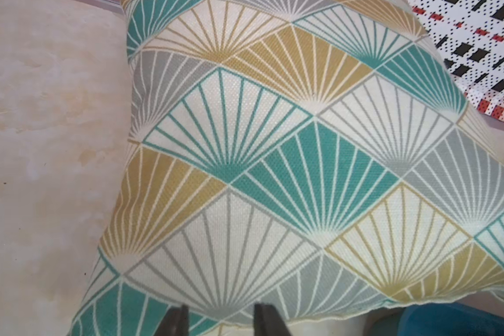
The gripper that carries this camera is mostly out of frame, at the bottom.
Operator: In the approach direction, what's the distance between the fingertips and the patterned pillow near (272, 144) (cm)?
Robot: 11.1 cm
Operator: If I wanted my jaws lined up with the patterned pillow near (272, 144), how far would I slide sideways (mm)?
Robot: 35 mm to the right
